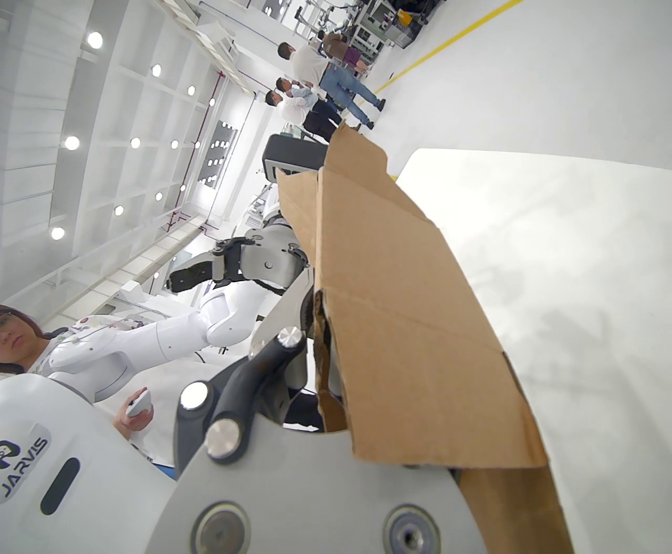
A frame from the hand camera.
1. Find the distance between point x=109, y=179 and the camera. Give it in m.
4.20 m
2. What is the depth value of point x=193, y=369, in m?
0.78 m
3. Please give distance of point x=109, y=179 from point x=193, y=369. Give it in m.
5.15 m
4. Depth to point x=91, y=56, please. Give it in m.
2.91 m
